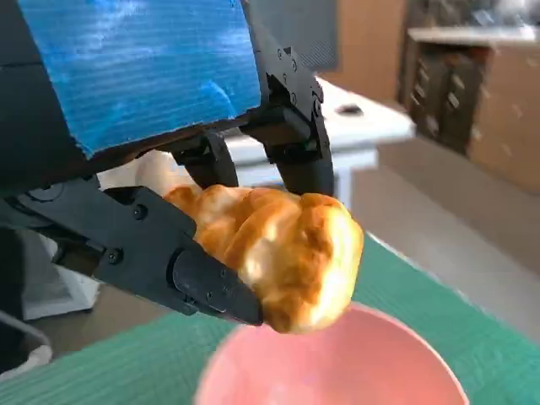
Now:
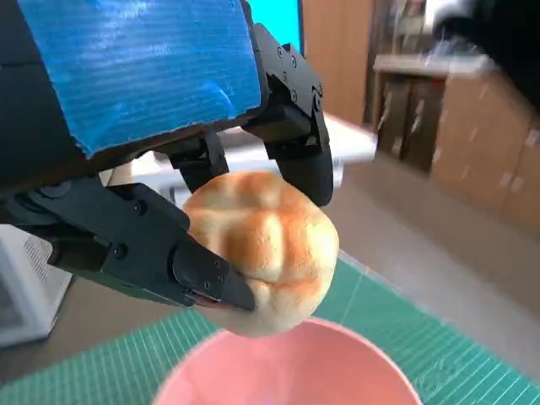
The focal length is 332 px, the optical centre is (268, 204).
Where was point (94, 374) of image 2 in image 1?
[143, 349]
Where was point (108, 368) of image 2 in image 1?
[156, 344]
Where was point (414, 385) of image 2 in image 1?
[454, 371]
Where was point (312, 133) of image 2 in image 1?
on the gripper
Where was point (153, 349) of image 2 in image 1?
[196, 328]
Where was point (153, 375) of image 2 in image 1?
[198, 353]
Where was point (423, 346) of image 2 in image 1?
[463, 333]
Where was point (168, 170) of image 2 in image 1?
hidden
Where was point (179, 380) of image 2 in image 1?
[227, 360]
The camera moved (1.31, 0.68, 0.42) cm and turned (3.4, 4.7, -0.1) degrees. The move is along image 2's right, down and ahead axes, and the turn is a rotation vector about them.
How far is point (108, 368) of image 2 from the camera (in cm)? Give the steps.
In image 1: (156, 344)
Lens distortion: small
Without the rotation = (156, 344) rotated by (-3.4, -4.7, 0.1) degrees = (121, 373)
Parallax in x = 121 - 108 = 13 px
Pixels from centre = 121 - 268 = -147 px
Depth = (focal length × move right - pixels from centre × move ahead) / parallax = (332 × 1.31 - (-147) × 0.42) / 13 = (434.92 - (-61.74)) / 13 = 496.66 / 13 = 38.2 cm
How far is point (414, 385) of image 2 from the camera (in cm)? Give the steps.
In image 1: (454, 371)
Lens distortion: small
Without the rotation = (454, 371) rotated by (-3.4, -4.7, 0.1) degrees = (425, 389)
Parallax in x = 425 - 414 = 11 px
Pixels from centre = 425 - 268 = 157 px
Depth = (focal length × move right - pixels from centre × move ahead) / parallax = (332 × 1.31 - 157 × 0.42) / 11 = (434.92 - 65.94) / 11 = 368.98 / 11 = 33.5 cm
